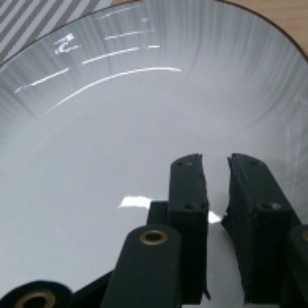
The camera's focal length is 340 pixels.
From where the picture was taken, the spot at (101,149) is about 0.17 m away.
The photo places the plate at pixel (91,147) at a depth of 0.17 m.
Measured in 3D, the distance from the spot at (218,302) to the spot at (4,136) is 0.14 m.
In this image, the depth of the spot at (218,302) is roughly 0.10 m.
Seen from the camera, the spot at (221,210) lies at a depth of 0.12 m.
